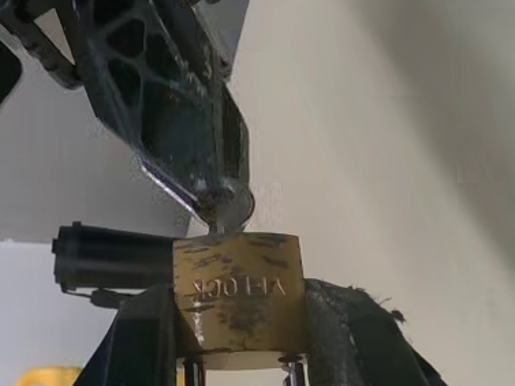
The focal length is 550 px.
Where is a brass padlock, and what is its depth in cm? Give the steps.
Location: (239, 283)
Edges: (186, 375), (302, 367)
Apparent size = sqrt((302 - 186)^2 + (375 - 367)^2) = 116 px
Real size: about 2.1 cm
Depth = focal length * real size / apparent size = 550 * 2.1 / 116 = 10.0 cm
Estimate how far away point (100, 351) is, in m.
0.078
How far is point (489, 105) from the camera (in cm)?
18.5
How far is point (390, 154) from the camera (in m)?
0.252
